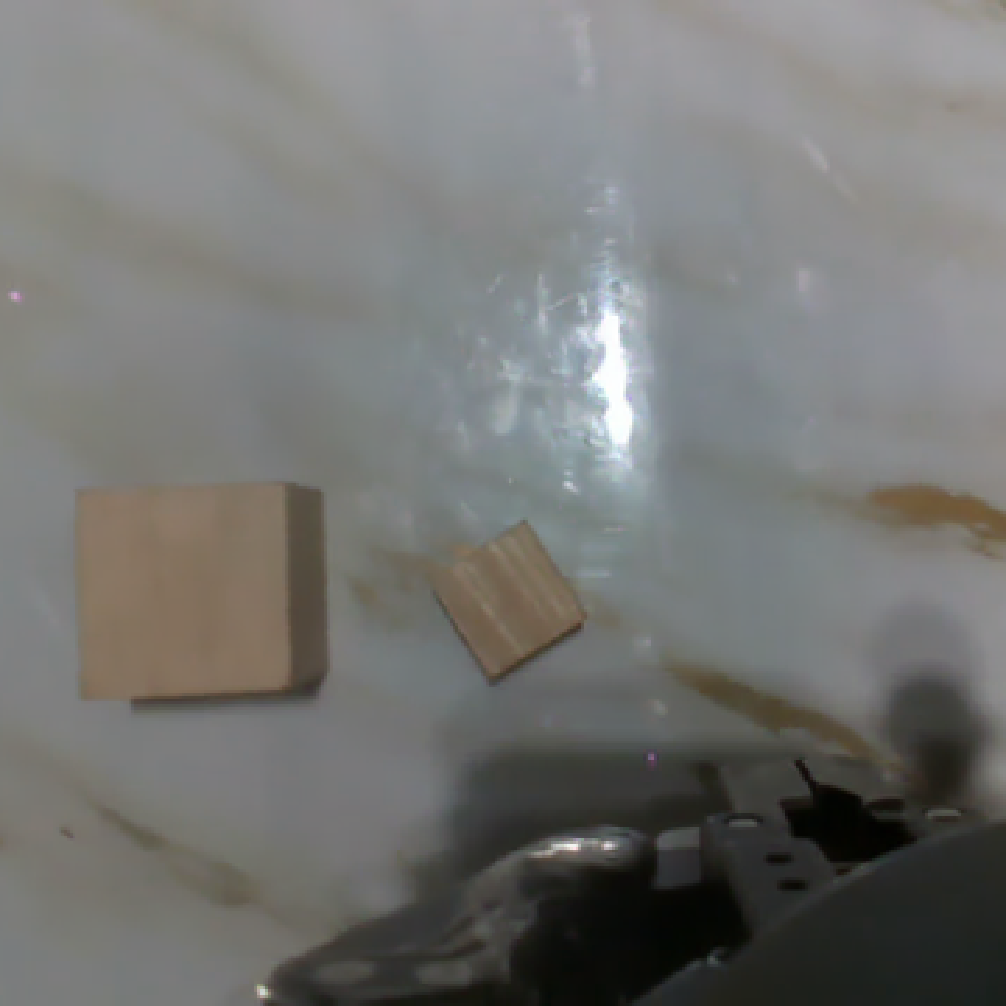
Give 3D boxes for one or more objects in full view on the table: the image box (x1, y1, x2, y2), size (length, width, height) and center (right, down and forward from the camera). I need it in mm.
1. small wooden block: [75, 483, 327, 699], [54, 49, 48], [-73, 22, 327] mm

